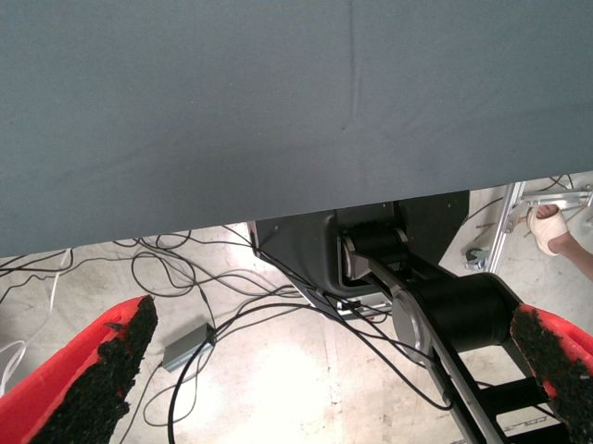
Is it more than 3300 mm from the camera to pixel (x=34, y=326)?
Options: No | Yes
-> No
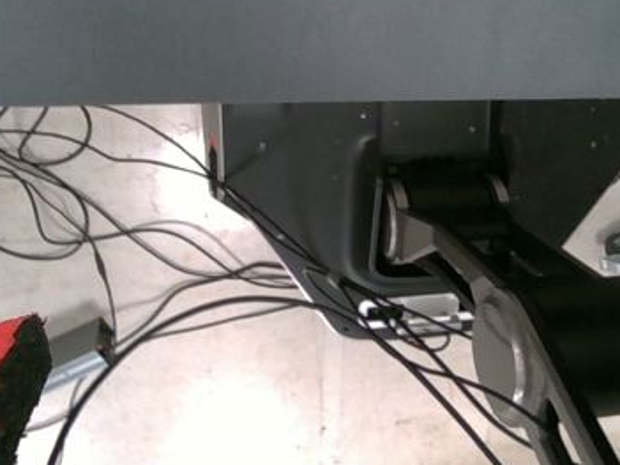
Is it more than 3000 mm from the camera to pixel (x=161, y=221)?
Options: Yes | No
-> No
